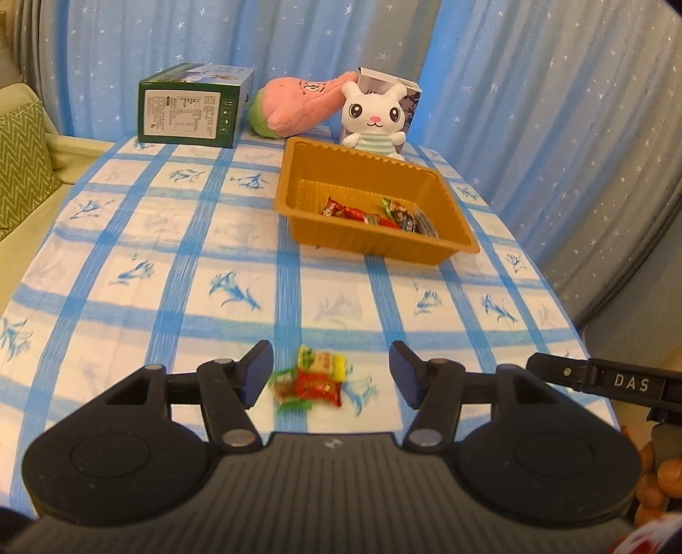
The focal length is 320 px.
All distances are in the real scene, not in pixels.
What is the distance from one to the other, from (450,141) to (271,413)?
890mm

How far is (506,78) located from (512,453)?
0.955m

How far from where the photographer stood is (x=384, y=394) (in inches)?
11.31

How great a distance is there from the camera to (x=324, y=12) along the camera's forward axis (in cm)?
66.3

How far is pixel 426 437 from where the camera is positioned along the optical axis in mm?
59

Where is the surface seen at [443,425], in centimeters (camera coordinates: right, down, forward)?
(2.6, 3.6, 6.4)

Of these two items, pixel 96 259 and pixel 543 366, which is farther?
pixel 96 259

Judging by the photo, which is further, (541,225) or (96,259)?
(541,225)

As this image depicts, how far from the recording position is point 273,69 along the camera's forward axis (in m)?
0.771

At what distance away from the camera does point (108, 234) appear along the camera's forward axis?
0.335m

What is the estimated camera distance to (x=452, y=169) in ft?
2.559

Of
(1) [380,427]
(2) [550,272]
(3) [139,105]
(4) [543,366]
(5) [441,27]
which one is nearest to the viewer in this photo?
(4) [543,366]

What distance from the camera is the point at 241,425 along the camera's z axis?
0.063m

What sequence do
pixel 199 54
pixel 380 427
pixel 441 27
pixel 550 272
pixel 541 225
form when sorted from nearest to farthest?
pixel 380 427 < pixel 441 27 < pixel 199 54 < pixel 541 225 < pixel 550 272

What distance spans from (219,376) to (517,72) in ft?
3.252

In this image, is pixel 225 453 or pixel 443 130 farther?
pixel 443 130

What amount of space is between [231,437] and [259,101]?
676 millimetres

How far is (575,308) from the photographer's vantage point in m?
1.105

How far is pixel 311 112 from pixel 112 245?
0.472 metres

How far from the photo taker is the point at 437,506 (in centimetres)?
4.0

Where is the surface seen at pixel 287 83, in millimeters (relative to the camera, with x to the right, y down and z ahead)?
(-96, -398, 593)

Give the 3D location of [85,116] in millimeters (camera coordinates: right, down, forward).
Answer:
(-991, -615, 874)

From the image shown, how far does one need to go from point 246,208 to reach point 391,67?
1.883 ft
